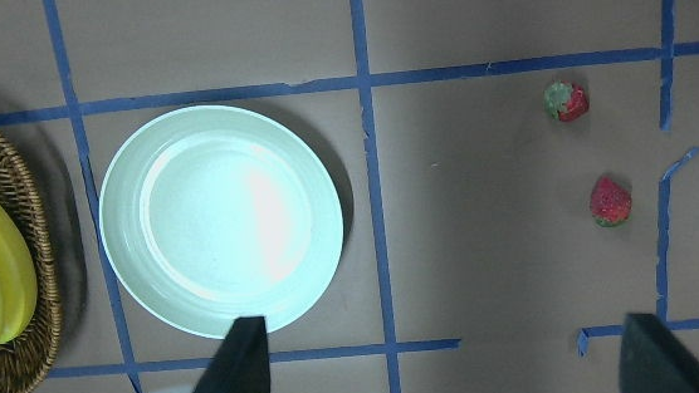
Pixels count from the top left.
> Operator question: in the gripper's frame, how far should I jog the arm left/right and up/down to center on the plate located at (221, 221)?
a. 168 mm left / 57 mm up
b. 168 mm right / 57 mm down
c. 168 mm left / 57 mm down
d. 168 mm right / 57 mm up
c
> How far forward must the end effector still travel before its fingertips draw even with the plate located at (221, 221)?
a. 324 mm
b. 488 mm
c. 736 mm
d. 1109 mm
a
